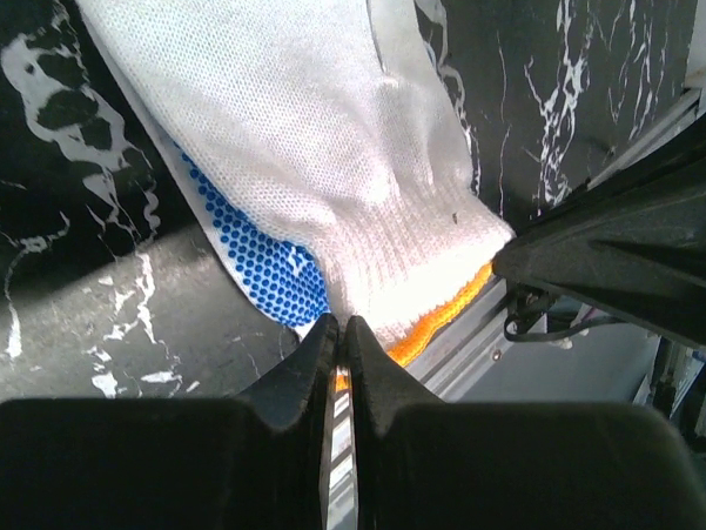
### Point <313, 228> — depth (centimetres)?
approx. 14.3 centimetres

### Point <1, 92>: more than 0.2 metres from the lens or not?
nope

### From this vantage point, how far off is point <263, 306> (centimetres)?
approx. 20.6 centimetres

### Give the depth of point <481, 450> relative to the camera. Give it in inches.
approx. 1.3 inches

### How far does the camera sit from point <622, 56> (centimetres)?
approx. 38.1 centimetres

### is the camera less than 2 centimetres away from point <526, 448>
nope

